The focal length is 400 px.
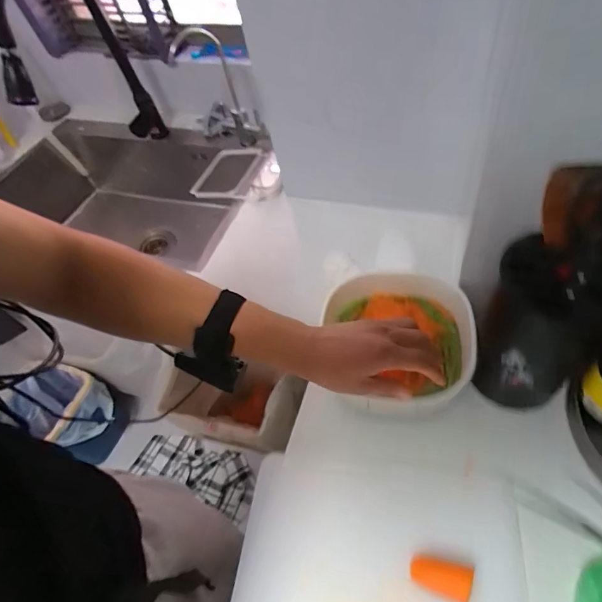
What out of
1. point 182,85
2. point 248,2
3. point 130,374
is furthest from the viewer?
point 130,374

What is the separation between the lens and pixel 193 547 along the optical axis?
481mm

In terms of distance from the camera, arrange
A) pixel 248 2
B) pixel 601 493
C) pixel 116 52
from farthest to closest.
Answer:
pixel 116 52 → pixel 248 2 → pixel 601 493

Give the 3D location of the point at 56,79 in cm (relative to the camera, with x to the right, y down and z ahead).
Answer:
(-67.2, -61.9, 118.7)

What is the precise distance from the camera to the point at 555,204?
0.356 meters

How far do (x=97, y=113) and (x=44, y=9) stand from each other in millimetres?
260

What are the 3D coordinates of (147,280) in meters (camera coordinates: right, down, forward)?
(-0.135, -0.019, 0.382)

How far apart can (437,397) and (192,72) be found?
95.7cm

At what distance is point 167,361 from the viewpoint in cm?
143.7

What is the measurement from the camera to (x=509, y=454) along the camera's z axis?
0.496m

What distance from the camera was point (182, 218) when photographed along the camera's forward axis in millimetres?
1359

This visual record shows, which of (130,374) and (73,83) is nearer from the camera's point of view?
(73,83)

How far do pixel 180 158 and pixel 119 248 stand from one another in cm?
80.7

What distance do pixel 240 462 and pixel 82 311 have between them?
109.3cm

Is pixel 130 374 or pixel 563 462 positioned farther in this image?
pixel 130 374

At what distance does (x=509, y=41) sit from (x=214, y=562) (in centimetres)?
64.8

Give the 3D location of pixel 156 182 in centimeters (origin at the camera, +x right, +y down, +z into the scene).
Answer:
(-40.7, -34.3, 120.0)

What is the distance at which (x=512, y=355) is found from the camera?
431mm

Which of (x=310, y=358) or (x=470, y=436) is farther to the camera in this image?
(x=470, y=436)

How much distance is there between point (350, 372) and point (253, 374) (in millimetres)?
520

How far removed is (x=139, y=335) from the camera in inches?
15.54

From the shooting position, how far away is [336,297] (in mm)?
635

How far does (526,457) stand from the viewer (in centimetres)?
48.8
